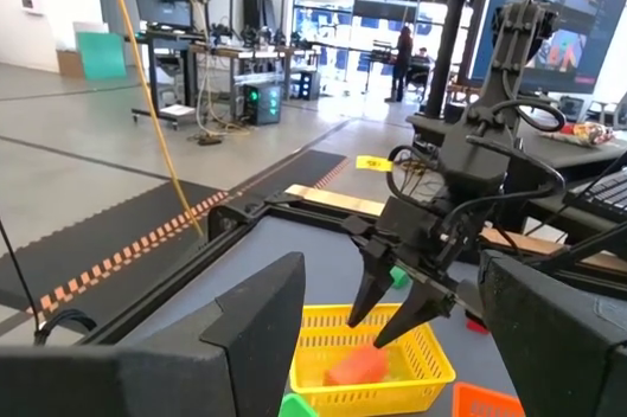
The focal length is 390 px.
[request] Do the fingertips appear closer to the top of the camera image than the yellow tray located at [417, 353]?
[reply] Yes.
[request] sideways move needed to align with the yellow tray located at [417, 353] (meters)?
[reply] 0.059 meters to the right, roughly.
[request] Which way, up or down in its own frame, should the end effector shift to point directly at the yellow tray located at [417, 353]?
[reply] The gripper should go down.
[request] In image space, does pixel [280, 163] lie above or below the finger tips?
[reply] Pixel [280, 163] appears above the finger tips in the image.
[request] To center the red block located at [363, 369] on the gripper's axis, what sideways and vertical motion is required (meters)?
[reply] The gripper should go 0.001 meters to the left and 0.229 meters down.
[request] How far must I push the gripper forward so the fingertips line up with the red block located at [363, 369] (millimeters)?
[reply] Roughly 210 millimeters.
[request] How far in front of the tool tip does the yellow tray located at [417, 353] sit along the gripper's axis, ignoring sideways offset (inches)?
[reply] Around 9.5 inches forward.
